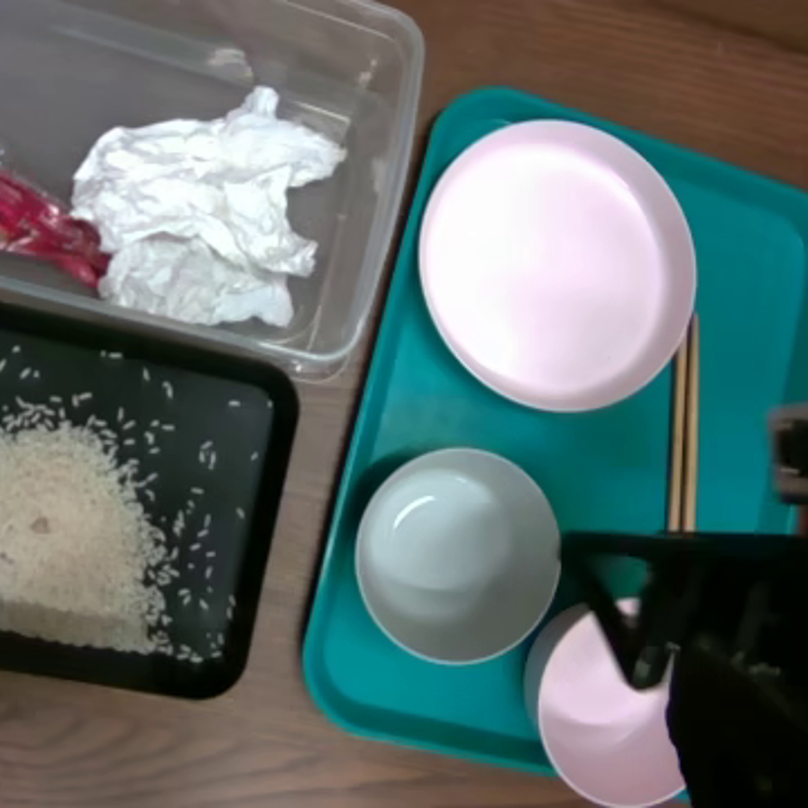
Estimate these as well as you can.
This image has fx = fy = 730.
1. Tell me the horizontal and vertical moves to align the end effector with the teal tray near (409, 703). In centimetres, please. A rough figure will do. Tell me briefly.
The move is 5 cm right and 29 cm down.
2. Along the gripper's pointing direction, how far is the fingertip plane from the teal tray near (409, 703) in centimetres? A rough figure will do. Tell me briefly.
About 25 cm.
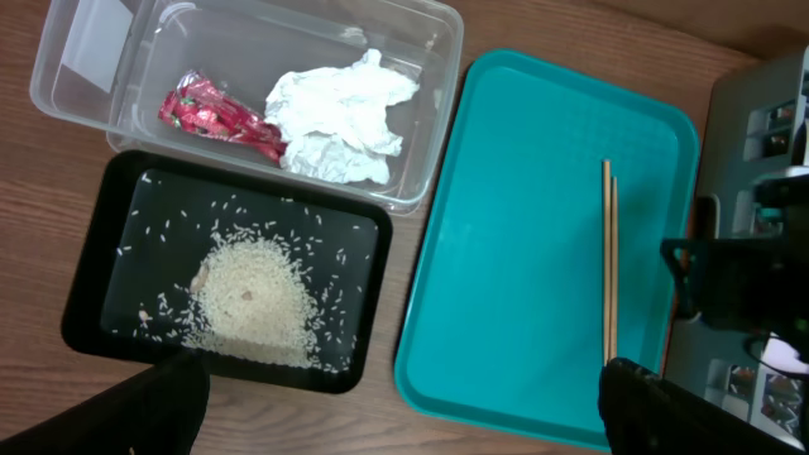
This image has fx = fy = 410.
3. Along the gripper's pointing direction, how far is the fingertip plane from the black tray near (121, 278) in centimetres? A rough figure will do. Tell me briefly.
About 27 cm.
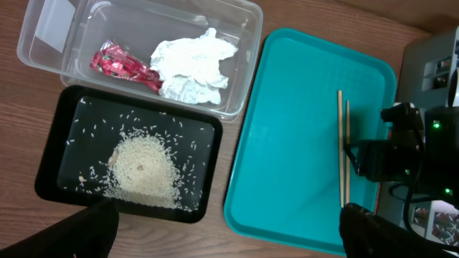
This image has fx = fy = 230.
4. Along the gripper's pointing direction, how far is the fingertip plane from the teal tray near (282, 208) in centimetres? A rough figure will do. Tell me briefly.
About 27 cm.
